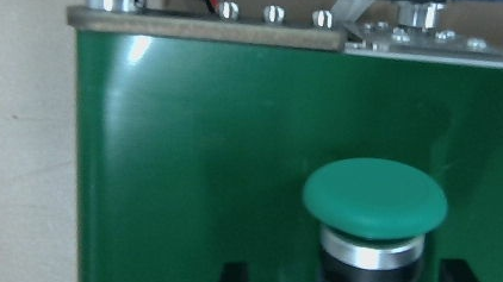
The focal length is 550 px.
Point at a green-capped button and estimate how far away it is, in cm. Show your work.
Position in the image: (373, 202)
Opposite edges: (303, 199), (446, 199)
Apparent size = 446 - 303 = 143 px
Physical size: about 4.0 cm
Depth = focal length * physical size / apparent size = 550 * 4.0 / 143 = 15.4 cm
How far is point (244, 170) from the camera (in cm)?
17.5
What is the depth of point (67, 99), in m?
0.244
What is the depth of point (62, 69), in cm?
24.1
